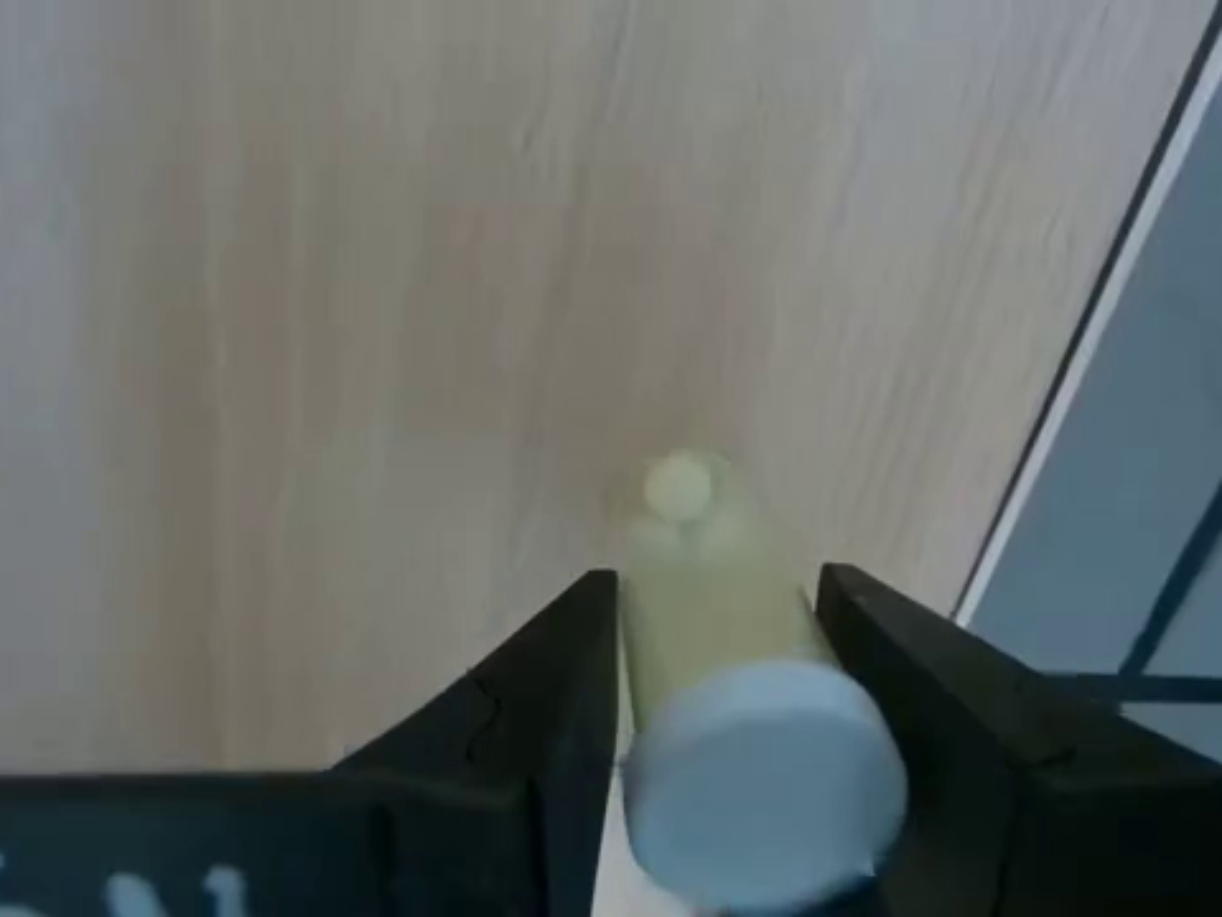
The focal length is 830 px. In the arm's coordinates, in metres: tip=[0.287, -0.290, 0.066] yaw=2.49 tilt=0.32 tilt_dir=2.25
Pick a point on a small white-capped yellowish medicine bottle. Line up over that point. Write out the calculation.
Small white-capped yellowish medicine bottle: pixel (762, 767)
Where the gripper would land: (653, 509)
Error right in the image ≈ -0.010 m (measured parallel to the ground, though from here the point appears right of the landing spot)
Error up in the image ≈ 0.007 m (measured parallel to the ground, though from here the point appears below the landing spot)
Image right, in the arm's axes = (cos(yaw), sin(yaw)) = (cos(2.49), sin(2.49)) = (-0.795, 0.606)
Image up, in the arm's axes = (-sin(yaw), cos(yaw)) = (-0.606, -0.795)
Move = error right * image right + error up * image up = -0.010 * (-0.795, 0.606) + 0.007 * (-0.606, -0.795) = (0.004, -0.012) m
Target = tip + move = (0.287, -0.290) + (0.004, -0.012) = (0.291, -0.302) m
Distance to move = sqrt(0.004^2 + (-0.012)^2) = 0.013 m
Lined up already (within 0.02 m)? 0.013 < 0.02, so yes
